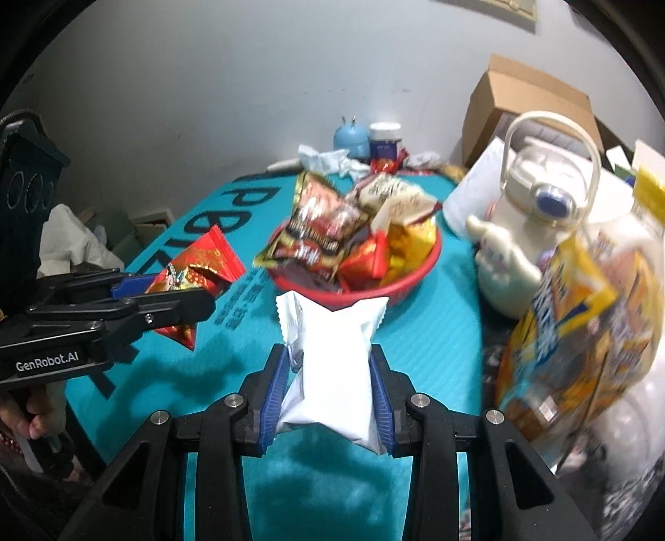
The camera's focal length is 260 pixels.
Seen from the camera, the surface at x=367, y=244 lies at a depth of 8.2 inches.
The z-distance from the camera to the surface at x=146, y=281 is 5.3 inches.
Between the surface at x=330, y=440 and the surface at x=232, y=276, the more distant from the lens is the surface at x=330, y=440.
Judging by eye, the surface at x=401, y=447 is 2.5 inches from the camera.
The z-distance from the camera to the surface at x=483, y=225 is 7.6 inches.
Looking through the camera, the surface at x=373, y=263 is about 7.6 inches away.
